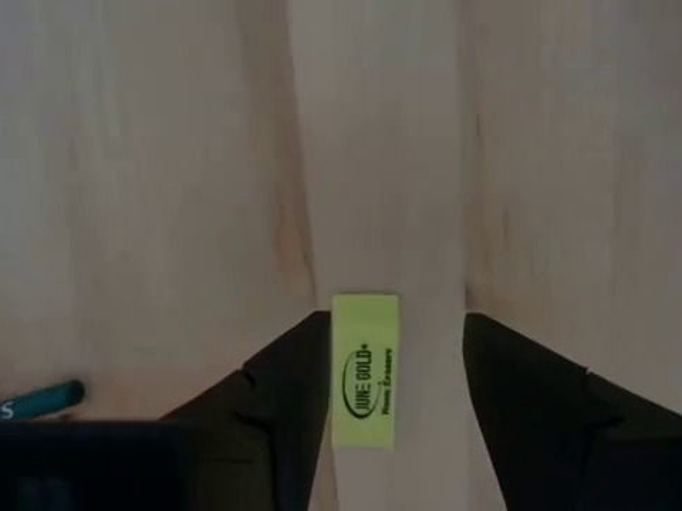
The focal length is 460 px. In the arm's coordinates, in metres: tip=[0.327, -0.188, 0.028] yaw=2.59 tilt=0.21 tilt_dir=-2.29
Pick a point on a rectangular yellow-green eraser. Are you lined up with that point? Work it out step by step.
Rectangular yellow-green eraser: pixel (365, 312)
Spot straight below the gripper: (392, 304)
Error right in the image: about -0.009 m
Error up in the image: about -0.003 m
Image right, in the arm's axes = (cos(yaw), sin(yaw)) = (cos(2.59), sin(2.59)) = (-0.852, 0.524)
Image up, in the arm's axes = (-sin(yaw), cos(yaw)) = (-0.524, -0.852)
Move = error right * image right + error up * image up = -0.009 * (-0.852, 0.524) + (-0.003) * (-0.524, -0.852) = (0.009, -0.002) m
New position = tip + move = (0.327, -0.188) + (0.009, -0.002) = (0.336, -0.190) m
Length of the move = sqrt(0.009^2 + (-0.002)^2) = 0.009 m
Lined up (within 0.02 m)? 0.009 < 0.02, so yes
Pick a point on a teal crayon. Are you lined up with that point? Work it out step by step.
Teal crayon: pixel (40, 403)
Spot straight below the gripper: (392, 304)
Error right in the image: about -0.111 m
Error up in the image: about -0.030 m
Image right, in the arm's axes = (cos(yaw), sin(yaw)) = (cos(2.59), sin(2.59)) = (-0.852, 0.524)
Image up, in the arm's axes = (-sin(yaw), cos(yaw)) = (-0.524, -0.852)
Move = error right * image right + error up * image up = -0.111 * (-0.852, 0.524) + (-0.030) * (-0.524, -0.852) = (0.110, -0.033) m
New position = tip + move = (0.327, -0.188) + (0.110, -0.033) = (0.437, -0.221) m
Length of the move = sqrt(0.110^2 + (-0.033)^2) = 0.115 m
Lined up (within 0.02 m)? 0.115 >= 0.02, so no
